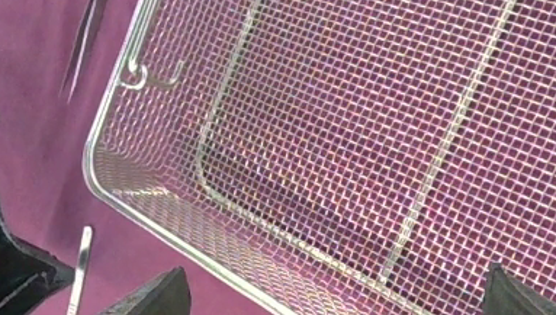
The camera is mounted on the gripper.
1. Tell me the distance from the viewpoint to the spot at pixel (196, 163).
About 420 mm.
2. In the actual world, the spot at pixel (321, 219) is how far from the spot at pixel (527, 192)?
Roughly 119 mm.
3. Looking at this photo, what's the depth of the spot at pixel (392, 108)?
That's 350 mm.
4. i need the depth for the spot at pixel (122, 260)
Roughly 449 mm.
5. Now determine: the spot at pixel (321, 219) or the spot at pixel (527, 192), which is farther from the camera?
The spot at pixel (321, 219).
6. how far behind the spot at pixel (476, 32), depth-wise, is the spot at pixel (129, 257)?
Around 117 mm deeper.
